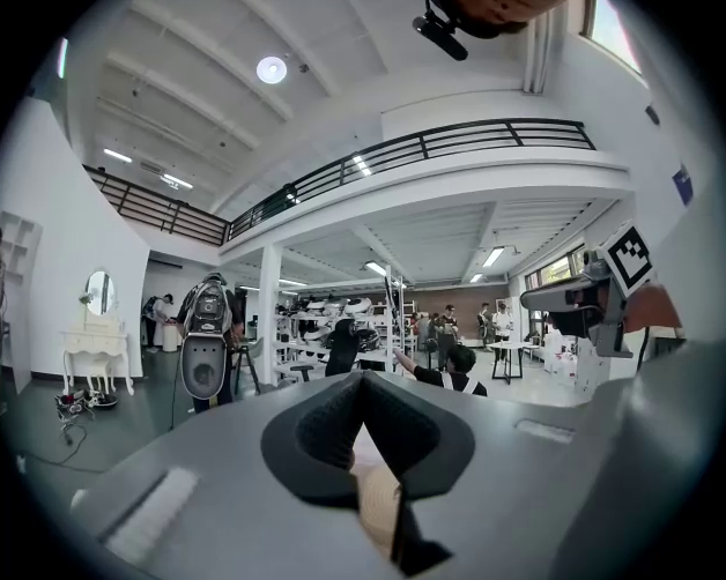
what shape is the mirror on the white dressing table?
The mirror is oval.
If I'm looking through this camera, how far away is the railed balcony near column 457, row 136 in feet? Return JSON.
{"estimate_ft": 5.6}
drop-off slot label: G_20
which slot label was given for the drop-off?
G_20
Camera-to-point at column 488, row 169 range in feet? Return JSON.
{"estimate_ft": 4.5}
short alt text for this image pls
Fisheye gripper view of a busy workshop
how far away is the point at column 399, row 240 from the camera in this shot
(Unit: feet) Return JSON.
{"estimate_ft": 10.9}
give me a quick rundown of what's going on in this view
It's a fisheye view of a big white workshop-like room with an upper level behind a dark railing. Several people are standing or working around the floor, with shelves of equipment in the middle and a white vanity on the left. The dark jaws of the gripper are in the foreground.
